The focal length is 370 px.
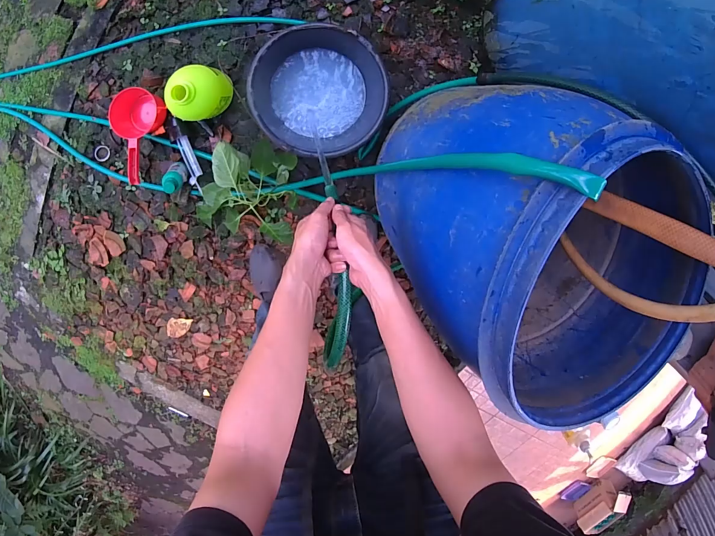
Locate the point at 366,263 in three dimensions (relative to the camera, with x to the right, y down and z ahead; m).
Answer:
(0.011, -0.006, 0.472)

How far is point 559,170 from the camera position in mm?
328

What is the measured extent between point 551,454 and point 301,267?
1.766m

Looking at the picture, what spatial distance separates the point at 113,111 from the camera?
0.748 m

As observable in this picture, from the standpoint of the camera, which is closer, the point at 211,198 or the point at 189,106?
the point at 189,106

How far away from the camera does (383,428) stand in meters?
0.636

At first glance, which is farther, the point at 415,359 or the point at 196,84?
the point at 196,84

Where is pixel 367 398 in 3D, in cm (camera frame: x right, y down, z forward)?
(2.5, 25.8, 70.8)

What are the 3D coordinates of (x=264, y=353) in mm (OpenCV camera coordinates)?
(-105, 97, 408)

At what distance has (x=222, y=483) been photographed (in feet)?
0.968

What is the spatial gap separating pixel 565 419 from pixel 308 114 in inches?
32.41

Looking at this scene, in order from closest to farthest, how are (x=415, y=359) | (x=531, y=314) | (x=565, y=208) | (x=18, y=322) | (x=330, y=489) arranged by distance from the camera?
(x=565, y=208) < (x=415, y=359) < (x=330, y=489) < (x=531, y=314) < (x=18, y=322)

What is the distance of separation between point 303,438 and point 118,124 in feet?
2.909

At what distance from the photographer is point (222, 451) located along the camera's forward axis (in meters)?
0.339

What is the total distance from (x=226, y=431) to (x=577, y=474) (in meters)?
2.213

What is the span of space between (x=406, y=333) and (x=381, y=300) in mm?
54

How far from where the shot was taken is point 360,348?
823 mm

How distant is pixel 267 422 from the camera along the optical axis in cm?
37.2

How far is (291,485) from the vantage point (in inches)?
19.47

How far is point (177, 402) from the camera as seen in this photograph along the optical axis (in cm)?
133.2

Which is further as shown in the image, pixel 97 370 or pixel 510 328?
pixel 97 370

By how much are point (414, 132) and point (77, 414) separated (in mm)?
1870

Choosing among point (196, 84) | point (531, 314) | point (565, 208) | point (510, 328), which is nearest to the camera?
point (565, 208)
